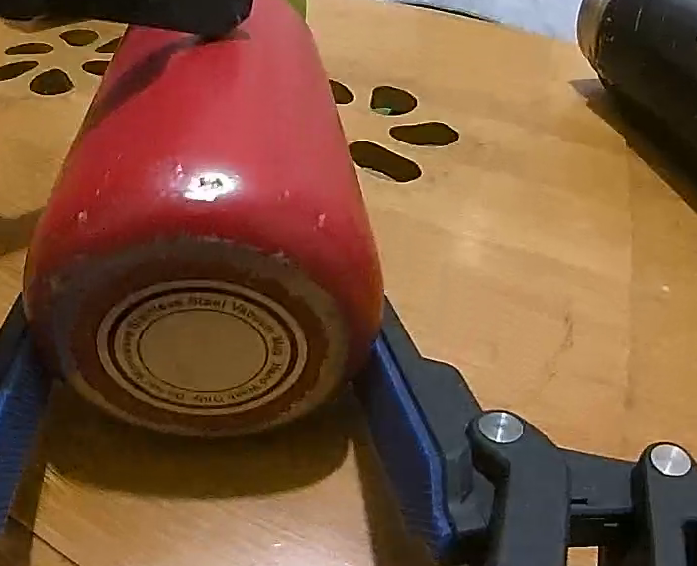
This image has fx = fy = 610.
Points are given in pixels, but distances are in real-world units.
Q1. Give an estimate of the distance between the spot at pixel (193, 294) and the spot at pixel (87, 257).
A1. 1.6 centimeters

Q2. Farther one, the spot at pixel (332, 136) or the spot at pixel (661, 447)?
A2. The spot at pixel (332, 136)

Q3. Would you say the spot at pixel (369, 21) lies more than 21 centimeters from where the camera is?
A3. Yes

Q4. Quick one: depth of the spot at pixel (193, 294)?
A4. 8.8 centimeters

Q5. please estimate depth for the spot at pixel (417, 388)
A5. 9.7 centimeters

